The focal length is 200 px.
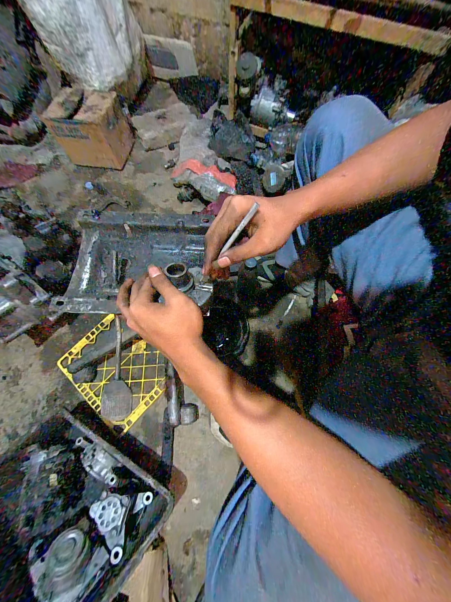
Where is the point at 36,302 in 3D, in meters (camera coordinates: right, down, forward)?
(-0.521, 0.005, 0.559)

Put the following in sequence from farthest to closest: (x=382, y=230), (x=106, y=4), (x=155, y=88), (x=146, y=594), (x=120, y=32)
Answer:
1. (x=155, y=88)
2. (x=120, y=32)
3. (x=106, y=4)
4. (x=146, y=594)
5. (x=382, y=230)

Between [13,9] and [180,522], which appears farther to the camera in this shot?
[13,9]

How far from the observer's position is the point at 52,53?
72.5 cm

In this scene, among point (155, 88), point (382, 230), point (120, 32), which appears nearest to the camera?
point (382, 230)

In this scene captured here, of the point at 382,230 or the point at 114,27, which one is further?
the point at 114,27

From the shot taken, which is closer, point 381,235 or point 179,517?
point 381,235

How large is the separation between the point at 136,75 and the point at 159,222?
105.5 cm

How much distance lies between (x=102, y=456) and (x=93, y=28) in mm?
1324

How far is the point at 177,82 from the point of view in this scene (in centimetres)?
105.0

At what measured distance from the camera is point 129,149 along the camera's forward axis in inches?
34.62

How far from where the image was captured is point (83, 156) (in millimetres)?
855

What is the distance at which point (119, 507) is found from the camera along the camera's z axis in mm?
450

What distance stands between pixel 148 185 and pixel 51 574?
1140 mm

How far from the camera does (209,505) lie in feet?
1.81

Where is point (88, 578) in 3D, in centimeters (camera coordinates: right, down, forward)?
(-26.3, 53.0, 38.8)

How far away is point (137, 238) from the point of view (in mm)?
350

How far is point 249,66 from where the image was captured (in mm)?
737

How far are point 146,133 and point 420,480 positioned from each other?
1278 millimetres

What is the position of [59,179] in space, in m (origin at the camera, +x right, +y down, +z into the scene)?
(-0.723, -0.528, 0.882)

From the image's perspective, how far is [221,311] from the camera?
2.341 ft

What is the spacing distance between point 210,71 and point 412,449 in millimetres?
1566

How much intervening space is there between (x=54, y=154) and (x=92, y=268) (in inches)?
40.12
